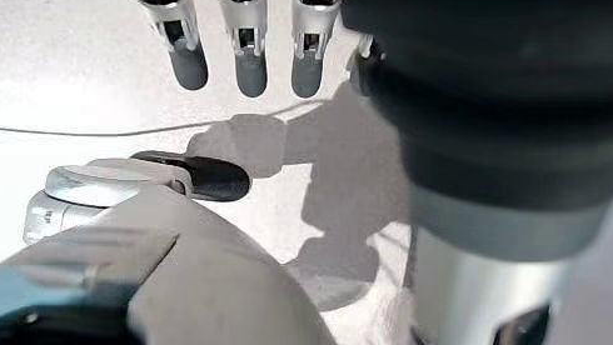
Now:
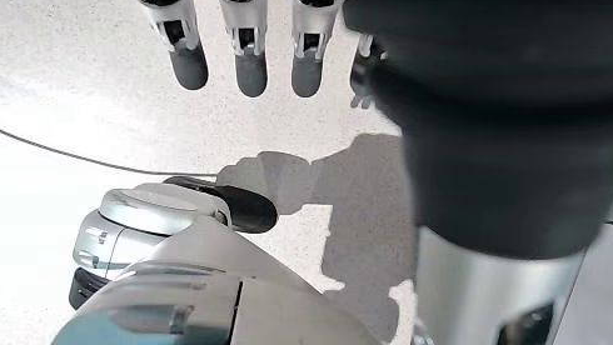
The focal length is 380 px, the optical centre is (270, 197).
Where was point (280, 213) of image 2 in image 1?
[257, 177]
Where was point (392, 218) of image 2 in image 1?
[367, 164]
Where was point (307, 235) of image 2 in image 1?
[286, 193]
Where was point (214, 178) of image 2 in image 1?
[182, 149]
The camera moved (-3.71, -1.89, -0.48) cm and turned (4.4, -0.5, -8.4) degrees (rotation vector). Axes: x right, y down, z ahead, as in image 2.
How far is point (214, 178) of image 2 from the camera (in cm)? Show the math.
In image 1: (182, 149)
Lens distortion: small
Corrected for the turn = (182, 149) rotated by (-4.4, 0.5, 8.4) degrees = (192, 166)
Parallax in x = 192 - 214 = -22 px
Pixels from centre = 192 - 270 = -78 px
Depth = (focal length × move right - pixels from centre × move ahead) / parallax = (380 × (-3.71) - (-78) × (-0.48)) / (-22) = (-1409.8 - 37.44) / (-22) = -1447.24 / (-22) = 65.8 cm
